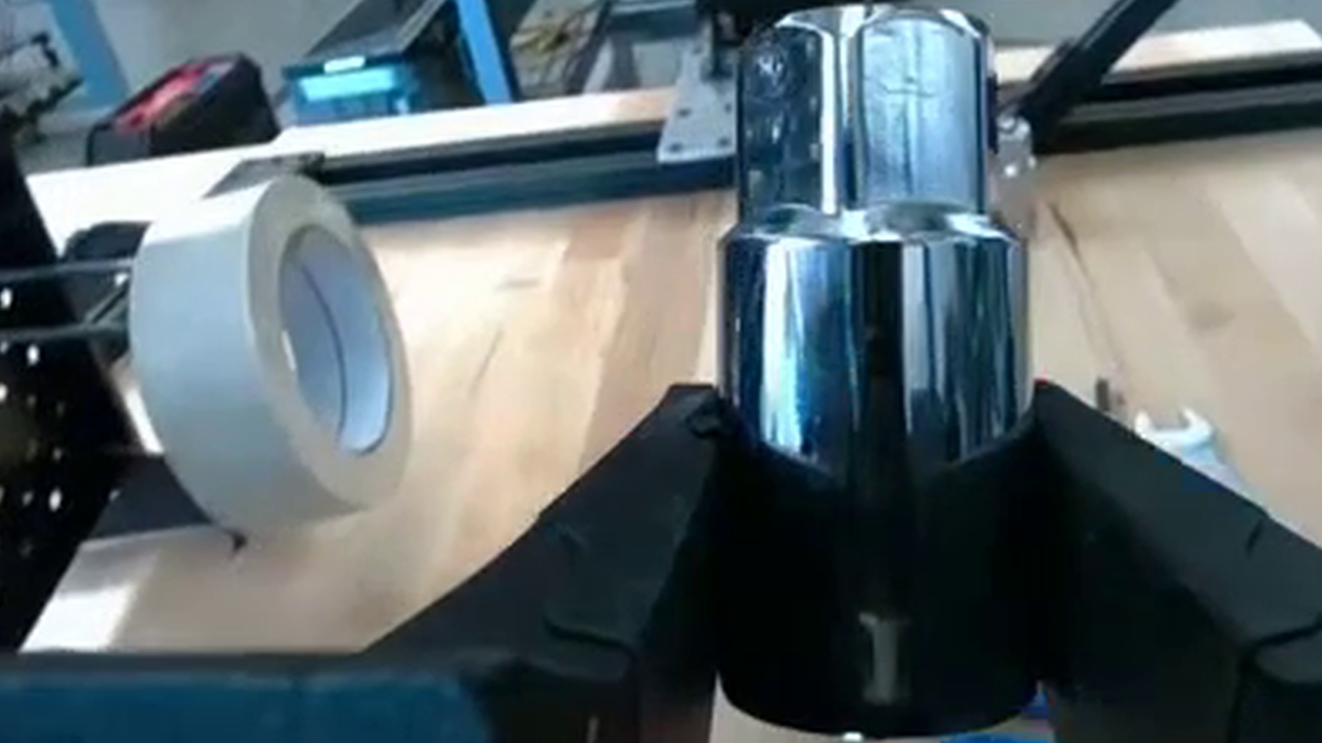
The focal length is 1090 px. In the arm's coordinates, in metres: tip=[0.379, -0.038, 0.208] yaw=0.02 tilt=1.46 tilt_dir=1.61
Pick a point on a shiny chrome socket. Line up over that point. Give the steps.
Shiny chrome socket: pixel (868, 272)
Going straight down, the gripper lands at: (887, 436)
Offset right in the picture ≈ 0.000 m
Offset up in the picture ≈ -0.017 m (measured in the arm's xy plane; from this camera angle, the point appears above the landing spot)
Picture right, in the arm's axes = (cos(yaw), sin(yaw)) = (cos(0.02), sin(0.02)) = (1.000, 0.020)
Picture up, in the arm's axes = (-sin(yaw), cos(yaw)) = (-0.020, 1.000)
Move = offset right × picture right + offset up × picture up = 0.000 × (1.000, 0.020) + (-0.017) × (-0.020, 1.000) = (0.000, -0.017) m
Goal = tip + move = (0.379, -0.038) + (0.000, -0.017) = (0.379, -0.055) m
Length of the move = √(0.000² + (-0.017)²) = 0.017 m
Lined up before moving (within 0.02 m)? 0.017 < 0.02, so yes
